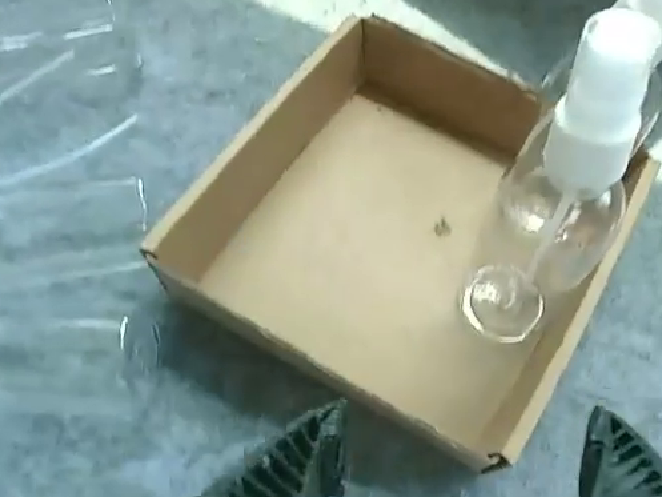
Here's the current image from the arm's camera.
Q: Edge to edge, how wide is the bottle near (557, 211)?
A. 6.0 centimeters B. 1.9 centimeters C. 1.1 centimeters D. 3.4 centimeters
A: D
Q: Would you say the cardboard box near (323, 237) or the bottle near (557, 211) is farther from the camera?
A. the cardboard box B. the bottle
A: A
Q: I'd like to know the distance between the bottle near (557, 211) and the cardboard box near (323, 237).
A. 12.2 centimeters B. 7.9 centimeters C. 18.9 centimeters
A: A
